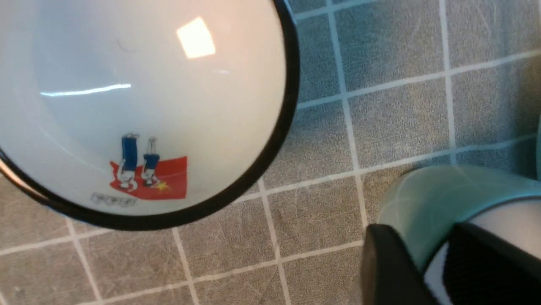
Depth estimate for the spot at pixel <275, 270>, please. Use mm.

212 millimetres

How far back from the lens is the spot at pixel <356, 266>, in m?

0.212 metres

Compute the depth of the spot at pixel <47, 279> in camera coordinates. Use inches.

8.2 inches

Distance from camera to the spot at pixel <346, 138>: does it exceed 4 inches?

yep

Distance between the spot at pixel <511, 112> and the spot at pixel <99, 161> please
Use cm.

19.3 centimetres

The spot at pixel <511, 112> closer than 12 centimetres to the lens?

nope

